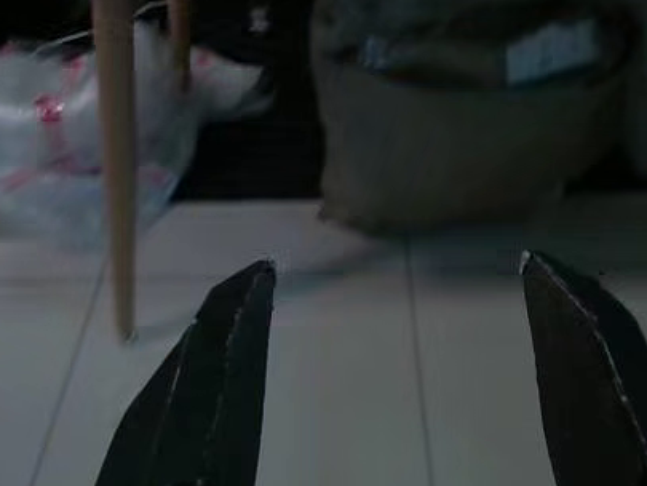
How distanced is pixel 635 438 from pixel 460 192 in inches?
36.22

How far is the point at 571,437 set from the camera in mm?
87

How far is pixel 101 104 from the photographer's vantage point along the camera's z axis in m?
0.765

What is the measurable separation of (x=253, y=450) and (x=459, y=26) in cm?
84.1

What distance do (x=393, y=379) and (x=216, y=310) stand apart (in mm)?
861

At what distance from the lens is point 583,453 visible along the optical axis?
0.272ft

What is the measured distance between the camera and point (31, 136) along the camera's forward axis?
40.56 inches

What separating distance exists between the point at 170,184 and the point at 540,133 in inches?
24.90

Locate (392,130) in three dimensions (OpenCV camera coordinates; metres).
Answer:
(0.097, -0.160, 0.906)

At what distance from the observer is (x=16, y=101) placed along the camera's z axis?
103.7 centimetres

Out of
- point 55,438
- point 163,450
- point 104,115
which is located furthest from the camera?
point 55,438

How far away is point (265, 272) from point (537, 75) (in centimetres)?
81.5

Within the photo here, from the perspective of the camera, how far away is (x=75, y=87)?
3.507ft

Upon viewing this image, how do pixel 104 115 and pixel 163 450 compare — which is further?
pixel 104 115

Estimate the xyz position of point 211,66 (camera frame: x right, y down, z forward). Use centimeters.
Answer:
(-22.1, -35.1, 127.3)

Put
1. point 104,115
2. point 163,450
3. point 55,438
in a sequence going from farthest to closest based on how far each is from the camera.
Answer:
point 55,438 > point 104,115 > point 163,450

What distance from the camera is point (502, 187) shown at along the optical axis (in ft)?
3.195

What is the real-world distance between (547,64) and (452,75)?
12.4 cm

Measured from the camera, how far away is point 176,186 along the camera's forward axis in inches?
46.02

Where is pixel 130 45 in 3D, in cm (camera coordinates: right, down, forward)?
(-22.1, -22.6, 73.5)

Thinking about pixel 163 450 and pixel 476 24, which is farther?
pixel 476 24

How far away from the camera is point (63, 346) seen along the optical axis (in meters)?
0.969

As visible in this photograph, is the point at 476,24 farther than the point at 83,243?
No
